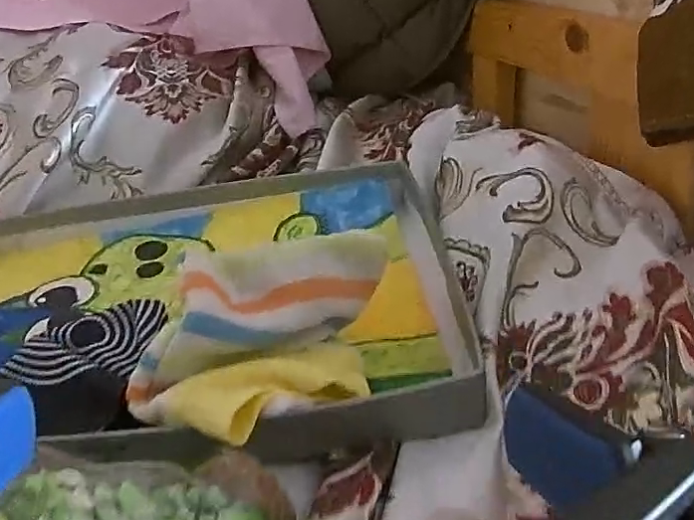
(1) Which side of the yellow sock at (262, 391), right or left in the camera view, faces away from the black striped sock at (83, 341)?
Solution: right
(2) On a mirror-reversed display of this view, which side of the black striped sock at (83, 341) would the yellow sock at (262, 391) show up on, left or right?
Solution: left
